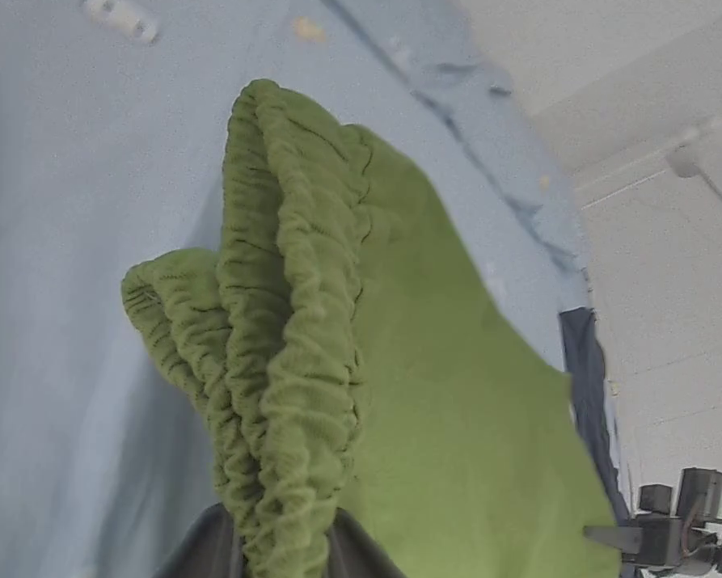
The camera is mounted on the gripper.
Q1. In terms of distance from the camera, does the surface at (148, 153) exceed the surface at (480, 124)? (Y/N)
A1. N.

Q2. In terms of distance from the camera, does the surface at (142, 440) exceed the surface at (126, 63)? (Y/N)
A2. N.

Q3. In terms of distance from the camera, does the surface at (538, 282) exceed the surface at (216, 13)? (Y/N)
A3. Y.

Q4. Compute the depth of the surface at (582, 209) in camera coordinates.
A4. The camera is 1.28 meters from the surface at (582, 209).

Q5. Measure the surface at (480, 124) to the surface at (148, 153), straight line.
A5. Somewhere around 0.52 meters.

